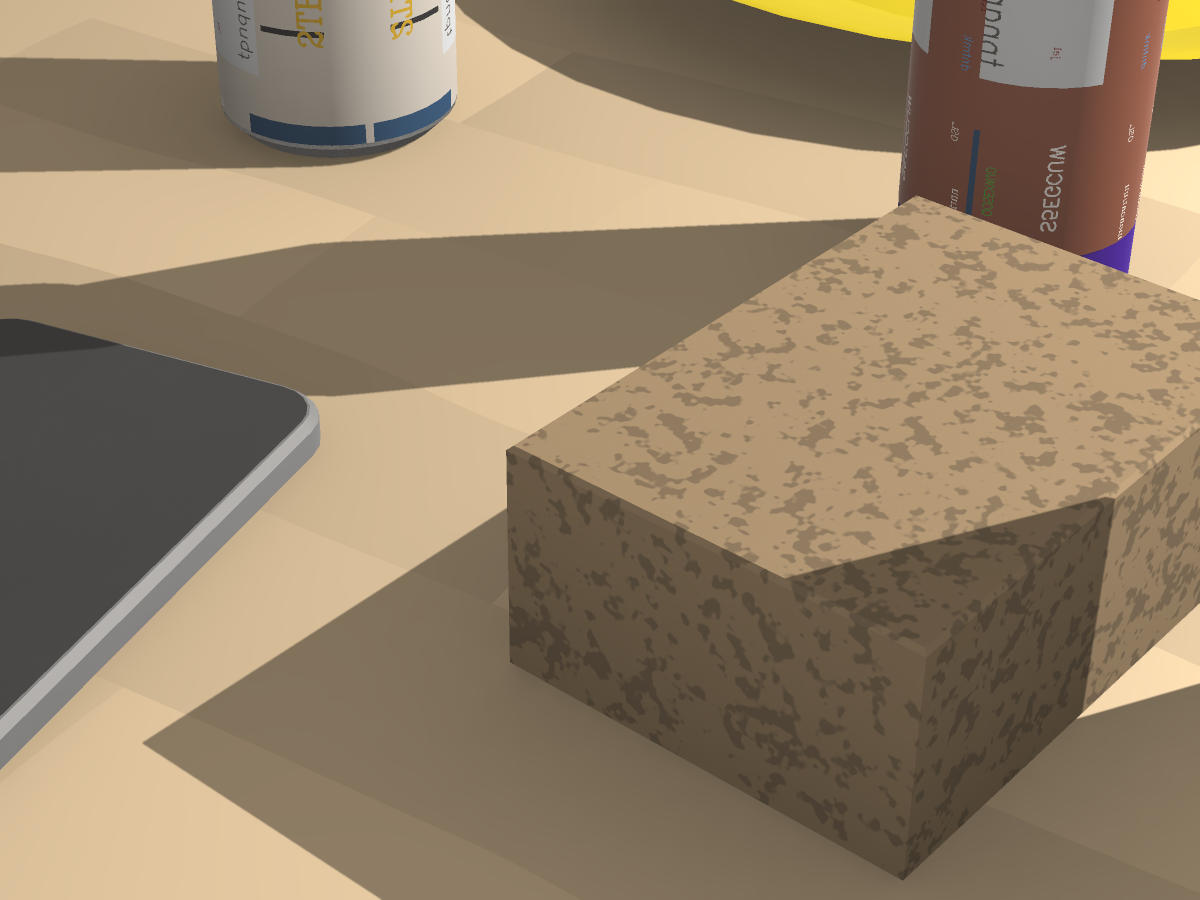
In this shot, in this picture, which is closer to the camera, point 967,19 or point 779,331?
point 779,331

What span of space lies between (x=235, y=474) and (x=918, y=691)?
140mm

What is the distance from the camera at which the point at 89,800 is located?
0.353m

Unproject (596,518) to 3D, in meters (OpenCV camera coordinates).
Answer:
(-0.001, 0.010, 0.350)

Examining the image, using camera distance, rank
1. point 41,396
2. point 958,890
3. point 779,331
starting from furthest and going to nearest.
1. point 41,396
2. point 779,331
3. point 958,890

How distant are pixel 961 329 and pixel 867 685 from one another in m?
0.081

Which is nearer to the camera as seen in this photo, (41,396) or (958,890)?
(958,890)

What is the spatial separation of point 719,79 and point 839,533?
0.244 m

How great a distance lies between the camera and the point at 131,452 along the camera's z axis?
1.360ft

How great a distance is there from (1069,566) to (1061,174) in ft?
0.419

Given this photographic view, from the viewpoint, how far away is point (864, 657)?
12.78 inches

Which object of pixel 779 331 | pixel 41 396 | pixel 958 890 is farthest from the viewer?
pixel 41 396

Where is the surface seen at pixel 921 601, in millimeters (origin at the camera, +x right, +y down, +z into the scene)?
(44, 21, 325)

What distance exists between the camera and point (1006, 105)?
443 mm

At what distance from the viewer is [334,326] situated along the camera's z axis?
46.6cm

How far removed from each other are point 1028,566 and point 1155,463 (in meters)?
0.035

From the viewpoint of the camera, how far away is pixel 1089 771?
36.0 centimetres

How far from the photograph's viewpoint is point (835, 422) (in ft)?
1.189

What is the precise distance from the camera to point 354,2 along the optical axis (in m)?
0.503

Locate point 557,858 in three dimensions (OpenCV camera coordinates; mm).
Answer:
(-6, 58, 343)

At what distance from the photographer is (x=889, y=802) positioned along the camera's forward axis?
0.334m

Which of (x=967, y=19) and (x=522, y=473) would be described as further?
(x=967, y=19)

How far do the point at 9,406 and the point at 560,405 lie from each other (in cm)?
9.9
